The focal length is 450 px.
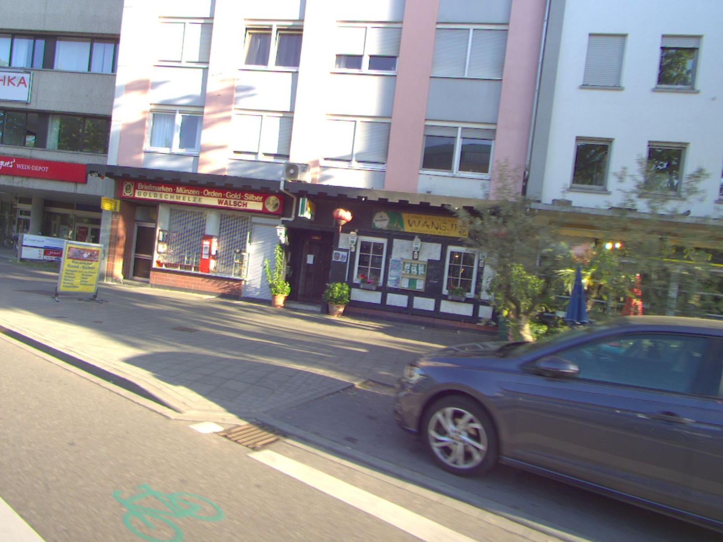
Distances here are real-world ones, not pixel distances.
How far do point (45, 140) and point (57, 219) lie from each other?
12.2 meters

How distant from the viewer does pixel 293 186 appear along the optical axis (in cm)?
1339

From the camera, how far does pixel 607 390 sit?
3.12 m

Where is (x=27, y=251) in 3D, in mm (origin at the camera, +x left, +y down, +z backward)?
(14878, -844, -19528)

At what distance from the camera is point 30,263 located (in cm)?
1939

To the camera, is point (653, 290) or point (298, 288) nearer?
point (653, 290)

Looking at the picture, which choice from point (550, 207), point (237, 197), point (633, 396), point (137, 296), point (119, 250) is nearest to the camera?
point (633, 396)

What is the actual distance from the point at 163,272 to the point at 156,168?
353cm

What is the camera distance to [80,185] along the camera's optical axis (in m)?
22.4

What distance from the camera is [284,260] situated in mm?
14896

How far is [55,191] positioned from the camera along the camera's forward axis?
2255cm

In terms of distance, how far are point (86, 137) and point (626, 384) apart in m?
33.1

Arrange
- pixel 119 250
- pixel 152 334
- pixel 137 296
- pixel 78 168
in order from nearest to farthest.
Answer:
pixel 152 334 → pixel 137 296 → pixel 119 250 → pixel 78 168

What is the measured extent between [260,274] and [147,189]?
16.3 feet

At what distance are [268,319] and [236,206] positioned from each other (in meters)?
4.87

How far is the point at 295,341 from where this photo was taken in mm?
9128

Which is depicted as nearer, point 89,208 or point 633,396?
point 633,396

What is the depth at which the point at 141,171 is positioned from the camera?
14211mm

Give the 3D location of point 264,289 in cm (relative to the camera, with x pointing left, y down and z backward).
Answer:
(331, 62, -1504)

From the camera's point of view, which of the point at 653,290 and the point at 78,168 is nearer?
the point at 653,290

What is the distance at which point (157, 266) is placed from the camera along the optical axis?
15.6 metres

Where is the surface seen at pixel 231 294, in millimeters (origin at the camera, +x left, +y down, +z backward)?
(4438, 783, -15092)

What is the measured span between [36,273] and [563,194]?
1849 centimetres
